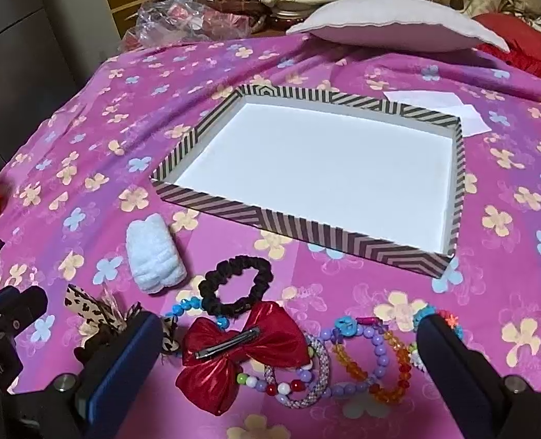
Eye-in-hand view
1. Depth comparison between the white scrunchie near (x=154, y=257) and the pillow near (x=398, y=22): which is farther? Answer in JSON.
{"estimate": "pillow"}
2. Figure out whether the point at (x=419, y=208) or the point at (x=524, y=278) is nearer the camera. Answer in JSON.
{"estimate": "point at (x=524, y=278)"}
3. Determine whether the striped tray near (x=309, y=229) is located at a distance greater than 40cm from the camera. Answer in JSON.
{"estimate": false}
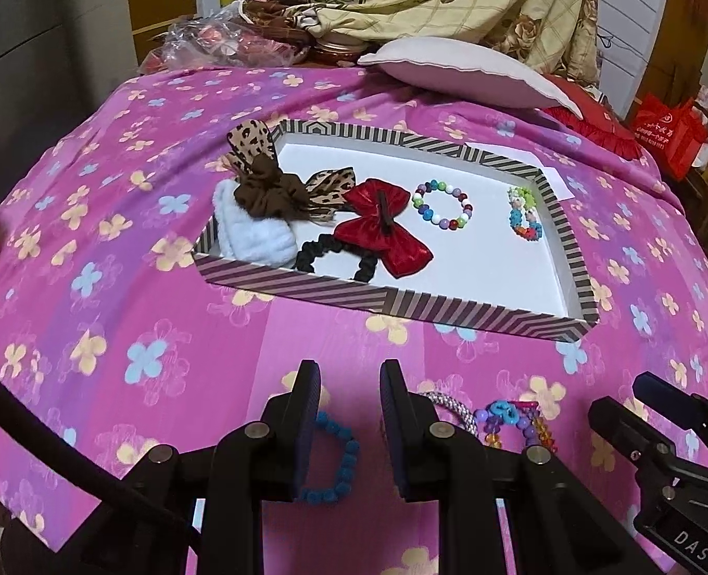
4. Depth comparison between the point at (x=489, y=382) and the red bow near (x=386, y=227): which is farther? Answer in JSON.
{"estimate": "red bow near (x=386, y=227)"}
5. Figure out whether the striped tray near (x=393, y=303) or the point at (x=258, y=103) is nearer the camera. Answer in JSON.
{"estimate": "striped tray near (x=393, y=303)"}
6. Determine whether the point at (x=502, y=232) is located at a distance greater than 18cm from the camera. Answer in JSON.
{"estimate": true}
